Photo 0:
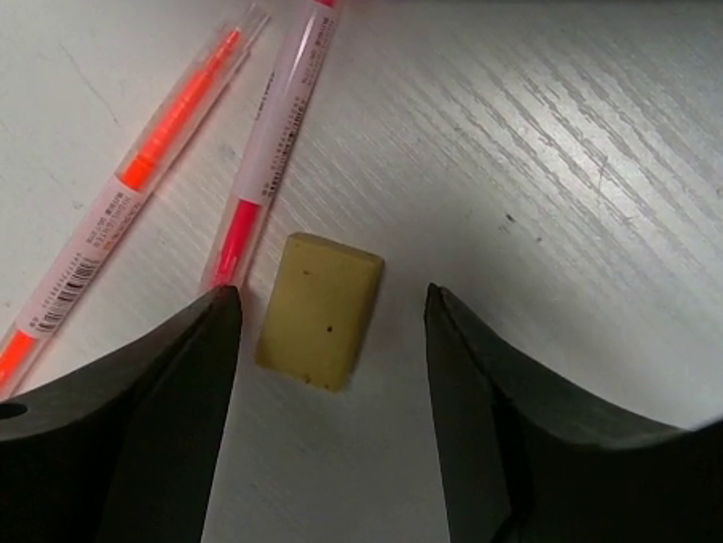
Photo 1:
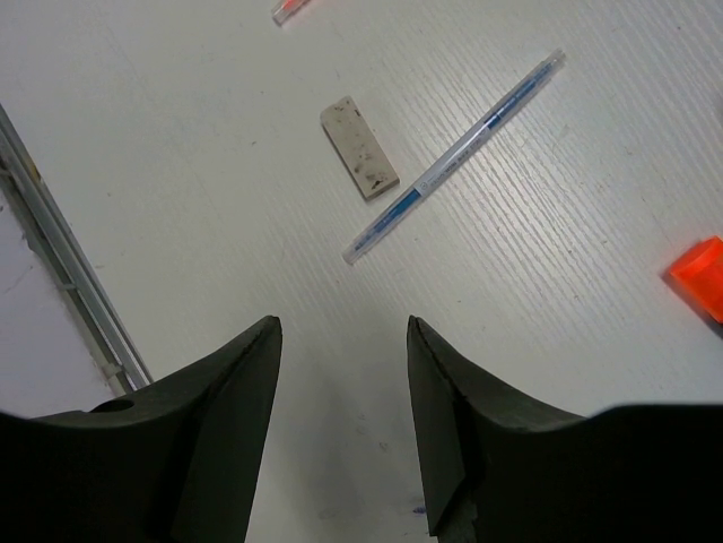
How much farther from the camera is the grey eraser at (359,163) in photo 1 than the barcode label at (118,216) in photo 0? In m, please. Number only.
0.077
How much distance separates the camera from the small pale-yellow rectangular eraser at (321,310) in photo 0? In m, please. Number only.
0.148
